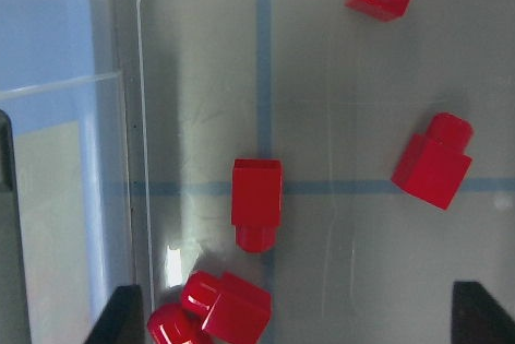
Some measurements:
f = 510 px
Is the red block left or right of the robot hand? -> Left.
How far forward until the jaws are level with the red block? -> Around 15.6 cm.
